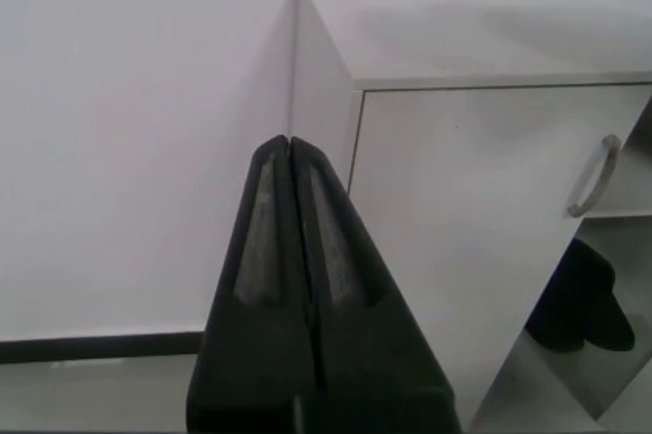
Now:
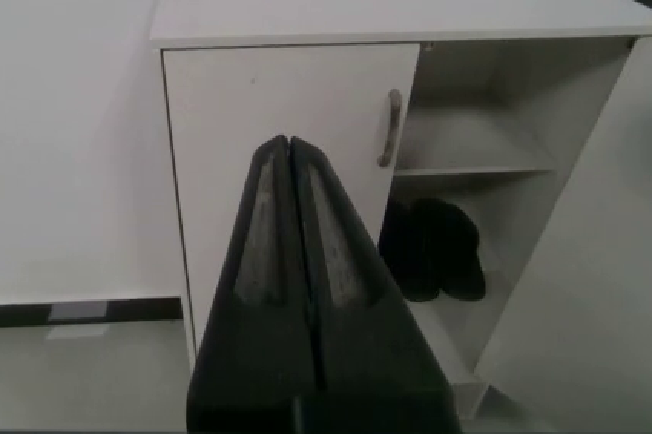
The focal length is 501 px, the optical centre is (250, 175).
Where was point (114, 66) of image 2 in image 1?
[224, 89]
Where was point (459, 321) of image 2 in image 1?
[577, 363]
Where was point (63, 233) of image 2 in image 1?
[143, 265]
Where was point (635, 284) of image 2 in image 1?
out of view
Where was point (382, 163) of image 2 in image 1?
[576, 212]
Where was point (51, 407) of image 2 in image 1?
out of view
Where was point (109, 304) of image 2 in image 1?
[183, 336]
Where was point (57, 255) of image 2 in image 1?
[133, 287]
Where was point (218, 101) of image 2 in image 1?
[410, 148]
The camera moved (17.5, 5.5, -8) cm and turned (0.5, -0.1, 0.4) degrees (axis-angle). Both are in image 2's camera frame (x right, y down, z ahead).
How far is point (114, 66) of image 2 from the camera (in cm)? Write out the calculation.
In image 1: (224, 89)
Lens distortion: small
With the camera's turn undone = (224, 89) rotated by (-0.5, 0.1, -0.4) degrees = (224, 94)
Shift in x = 224 - 114 = 110 px
Pixels from centre = 224 - 250 = -26 px
Depth = (focal length * move right - pixels from centre * move ahead) / shift = (501 * 17.5 - (-26) * (-8)) / 110 = (8767.5 - 208) / 110 = 8559.5 / 110 = 77.8 cm
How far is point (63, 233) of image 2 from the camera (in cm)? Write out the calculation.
In image 1: (143, 265)
Lens distortion: small
With the camera's turn undone = (143, 265) rotated by (-0.5, 0.1, -0.4) degrees = (144, 270)
Shift in x = 144 - 63 = 81 px
Pixels from centre = 144 - 250 = -106 px
Depth = (focal length * move right - pixels from centre * move ahead) / shift = (501 * 17.5 - (-106) * (-8)) / 81 = (8767.5 - 848) / 81 = 7919.5 / 81 = 97.8 cm
